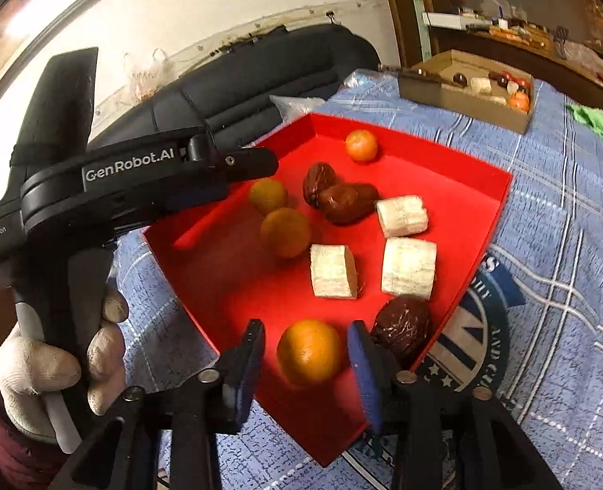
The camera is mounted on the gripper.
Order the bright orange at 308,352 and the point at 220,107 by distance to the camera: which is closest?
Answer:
bright orange at 308,352
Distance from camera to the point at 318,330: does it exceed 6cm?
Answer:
Yes
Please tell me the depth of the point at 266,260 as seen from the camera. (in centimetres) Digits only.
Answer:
19.8
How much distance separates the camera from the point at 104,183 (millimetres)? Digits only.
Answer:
72
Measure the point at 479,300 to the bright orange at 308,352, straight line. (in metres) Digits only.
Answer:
0.116
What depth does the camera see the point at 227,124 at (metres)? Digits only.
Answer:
0.968
